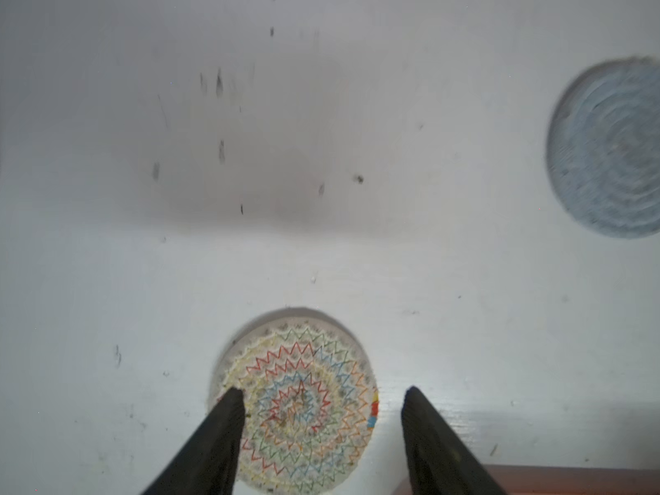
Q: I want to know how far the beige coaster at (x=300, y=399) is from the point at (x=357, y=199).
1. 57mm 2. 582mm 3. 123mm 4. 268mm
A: 3
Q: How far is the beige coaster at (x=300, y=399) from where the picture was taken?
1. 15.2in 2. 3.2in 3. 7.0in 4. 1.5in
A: 3
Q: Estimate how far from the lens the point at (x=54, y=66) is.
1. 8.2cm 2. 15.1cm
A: 2
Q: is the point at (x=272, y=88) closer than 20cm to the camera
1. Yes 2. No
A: 1
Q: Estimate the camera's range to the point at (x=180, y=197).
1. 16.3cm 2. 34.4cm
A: 1
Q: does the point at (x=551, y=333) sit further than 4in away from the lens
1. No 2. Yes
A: 2
